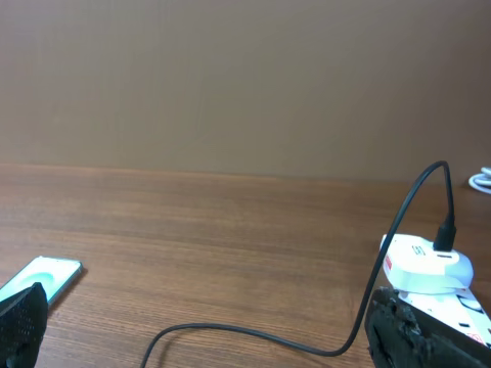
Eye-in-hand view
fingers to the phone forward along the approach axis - 23.5 centimeters
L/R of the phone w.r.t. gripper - left
